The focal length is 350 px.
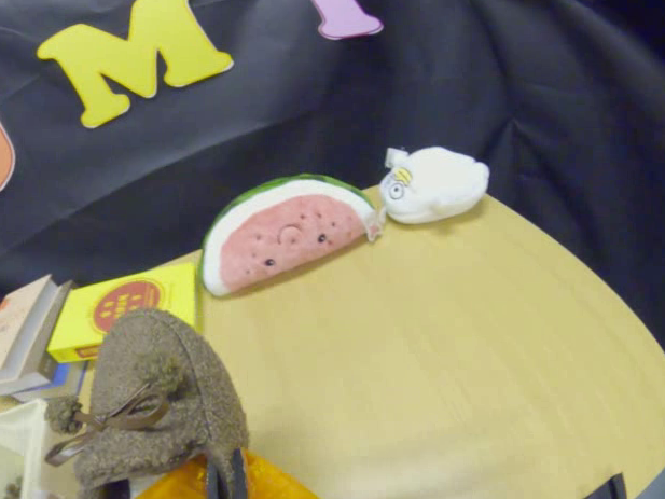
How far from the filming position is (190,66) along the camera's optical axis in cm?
60.7

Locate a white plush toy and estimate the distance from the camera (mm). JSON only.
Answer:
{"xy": [435, 184], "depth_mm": 552}

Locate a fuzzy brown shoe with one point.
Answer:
(166,400)

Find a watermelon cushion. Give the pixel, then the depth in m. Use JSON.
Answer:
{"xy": [290, 233], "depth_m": 0.523}

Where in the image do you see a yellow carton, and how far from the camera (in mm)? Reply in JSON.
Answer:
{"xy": [125, 301], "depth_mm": 490}

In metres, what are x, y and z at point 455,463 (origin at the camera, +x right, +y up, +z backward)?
(0.141, -0.227, -0.264)

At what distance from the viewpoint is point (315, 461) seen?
0.949 ft

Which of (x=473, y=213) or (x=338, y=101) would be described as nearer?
(x=473, y=213)

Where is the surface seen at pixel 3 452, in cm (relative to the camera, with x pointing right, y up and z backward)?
(-41.5, -29.9, -21.5)

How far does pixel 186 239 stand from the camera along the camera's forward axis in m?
0.784

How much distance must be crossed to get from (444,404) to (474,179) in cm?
40.4

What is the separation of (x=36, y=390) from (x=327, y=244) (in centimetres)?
57.4

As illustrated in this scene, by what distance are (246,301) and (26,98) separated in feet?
2.401

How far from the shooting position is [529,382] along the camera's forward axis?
32.7cm

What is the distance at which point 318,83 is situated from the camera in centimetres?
71.9

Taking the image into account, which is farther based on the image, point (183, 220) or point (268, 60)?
point (183, 220)

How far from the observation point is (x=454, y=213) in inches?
22.71

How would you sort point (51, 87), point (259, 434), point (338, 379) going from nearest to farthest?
1. point (259, 434)
2. point (338, 379)
3. point (51, 87)

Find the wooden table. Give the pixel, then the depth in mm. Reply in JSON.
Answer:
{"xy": [457, 390], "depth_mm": 339}

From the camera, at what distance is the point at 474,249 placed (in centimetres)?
53.7

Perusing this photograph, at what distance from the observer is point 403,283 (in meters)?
0.497

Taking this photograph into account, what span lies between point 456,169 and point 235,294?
442mm
